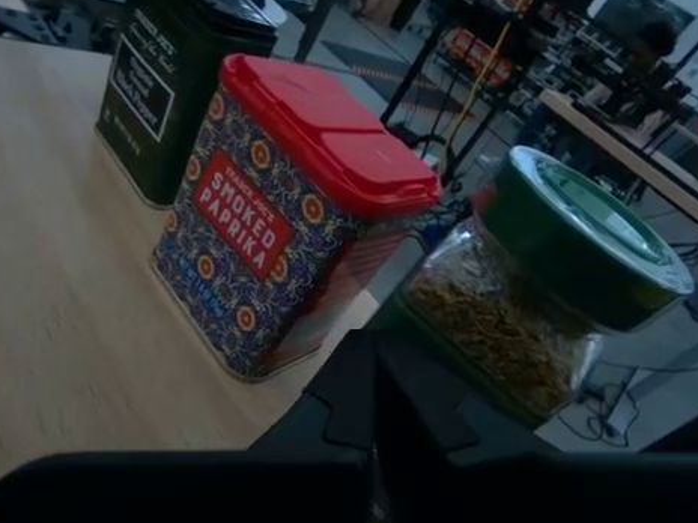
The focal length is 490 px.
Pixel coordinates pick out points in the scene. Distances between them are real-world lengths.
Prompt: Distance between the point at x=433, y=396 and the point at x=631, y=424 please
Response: It comes to 95.8 in.

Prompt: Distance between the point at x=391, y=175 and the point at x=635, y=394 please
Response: It comes to 101.5 in.

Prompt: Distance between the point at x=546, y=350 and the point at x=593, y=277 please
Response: It comes to 0.7 in.

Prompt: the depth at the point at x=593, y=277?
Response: Depth: 3.5 in.

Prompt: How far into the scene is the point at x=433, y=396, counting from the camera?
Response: It's roughly 2.9 in from the lens.

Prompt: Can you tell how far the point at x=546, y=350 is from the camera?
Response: I'd estimate 3.8 in.

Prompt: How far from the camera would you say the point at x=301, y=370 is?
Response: 6.9 in from the camera.

